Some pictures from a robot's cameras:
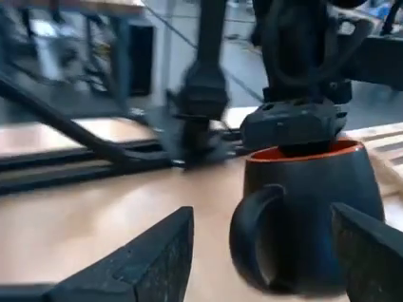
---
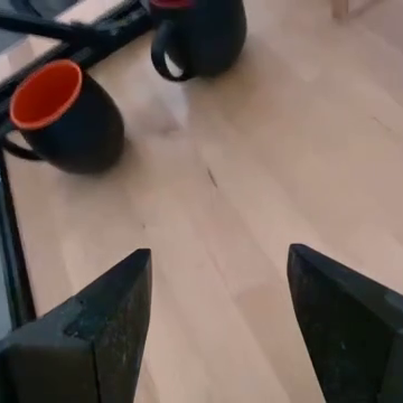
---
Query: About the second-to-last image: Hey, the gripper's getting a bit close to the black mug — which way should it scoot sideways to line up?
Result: right
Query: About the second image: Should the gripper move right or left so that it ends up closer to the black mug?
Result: left
